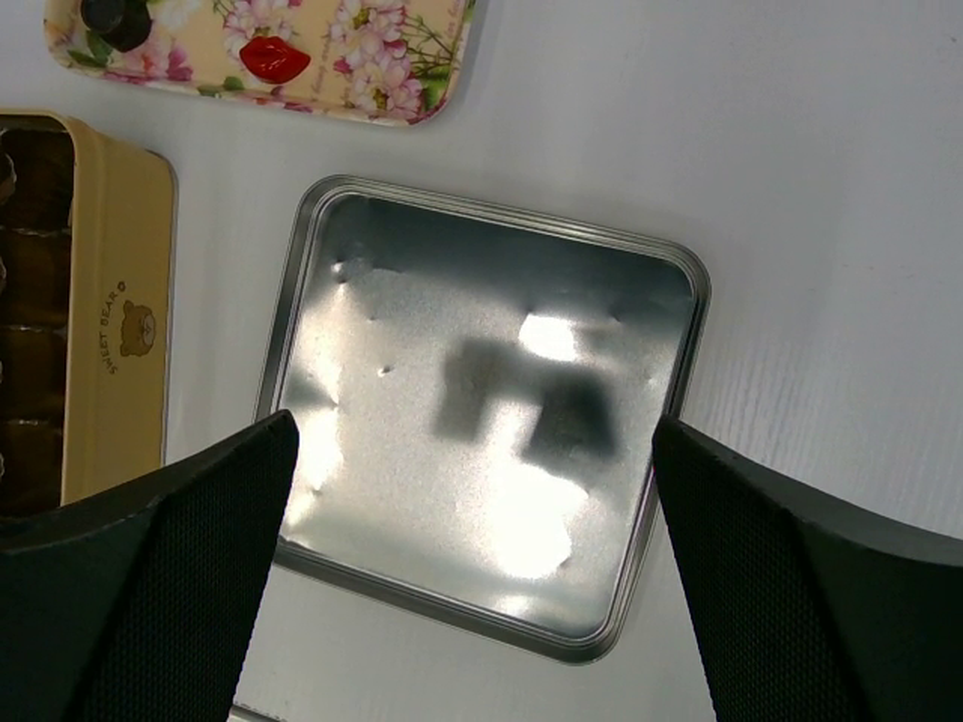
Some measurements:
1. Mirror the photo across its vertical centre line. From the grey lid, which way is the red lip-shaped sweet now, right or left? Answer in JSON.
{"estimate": "right"}
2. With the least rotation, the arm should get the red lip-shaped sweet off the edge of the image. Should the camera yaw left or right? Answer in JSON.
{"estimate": "right"}
